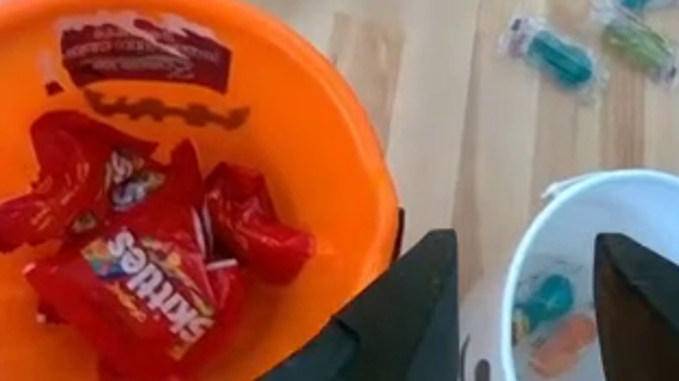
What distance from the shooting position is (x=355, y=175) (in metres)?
0.26

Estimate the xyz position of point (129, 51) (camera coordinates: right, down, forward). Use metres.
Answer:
(-0.078, -0.054, 0.283)

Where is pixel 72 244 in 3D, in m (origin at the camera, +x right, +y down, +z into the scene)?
(-0.108, 0.022, 0.316)

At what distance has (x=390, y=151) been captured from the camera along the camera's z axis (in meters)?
0.40

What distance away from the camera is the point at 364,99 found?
40.6 cm

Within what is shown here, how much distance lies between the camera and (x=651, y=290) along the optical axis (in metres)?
0.08

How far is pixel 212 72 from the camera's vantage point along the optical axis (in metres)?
0.29

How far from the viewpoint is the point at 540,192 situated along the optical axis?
0.41 m

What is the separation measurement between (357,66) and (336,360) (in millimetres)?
353

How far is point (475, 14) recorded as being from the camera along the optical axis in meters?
0.43

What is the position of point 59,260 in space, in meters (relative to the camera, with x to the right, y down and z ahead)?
(-0.110, 0.027, 0.308)

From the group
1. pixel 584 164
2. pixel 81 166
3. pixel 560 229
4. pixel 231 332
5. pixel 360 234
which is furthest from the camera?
pixel 584 164

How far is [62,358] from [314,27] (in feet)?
0.69

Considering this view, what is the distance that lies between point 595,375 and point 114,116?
279mm

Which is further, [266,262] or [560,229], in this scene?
[560,229]

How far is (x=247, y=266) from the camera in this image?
329 millimetres

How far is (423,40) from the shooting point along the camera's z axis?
0.42 metres

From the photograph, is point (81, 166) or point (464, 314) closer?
point (81, 166)

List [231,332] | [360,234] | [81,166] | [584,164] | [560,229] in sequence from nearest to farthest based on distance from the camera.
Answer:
[360,234], [81,166], [231,332], [560,229], [584,164]

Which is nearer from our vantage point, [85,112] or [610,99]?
[85,112]

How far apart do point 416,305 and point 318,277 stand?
0.732 feet

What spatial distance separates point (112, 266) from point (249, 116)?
0.08m
